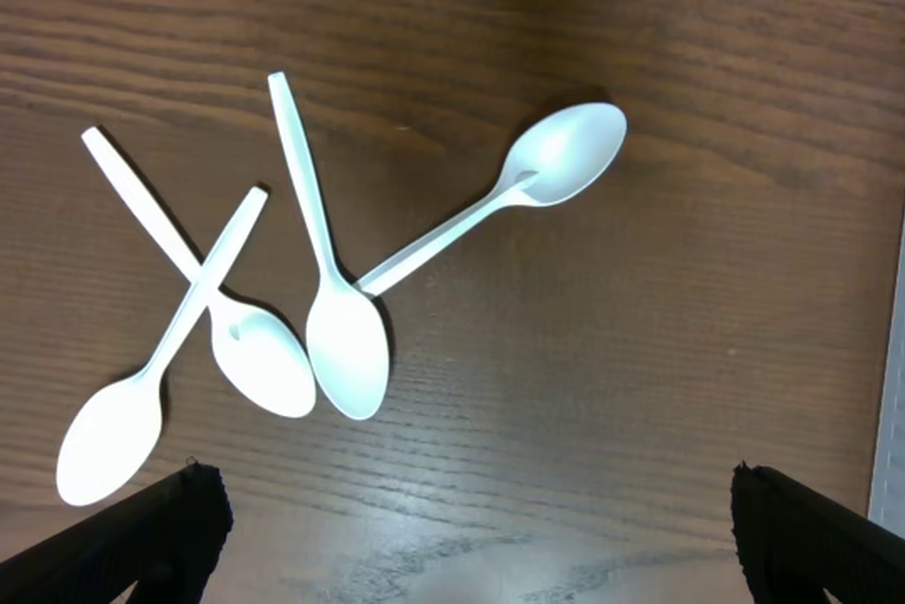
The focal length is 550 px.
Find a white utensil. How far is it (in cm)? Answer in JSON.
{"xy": [113, 433], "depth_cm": 25.5}
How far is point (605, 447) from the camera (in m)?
0.267
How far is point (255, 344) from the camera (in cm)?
25.8
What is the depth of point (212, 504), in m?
0.092
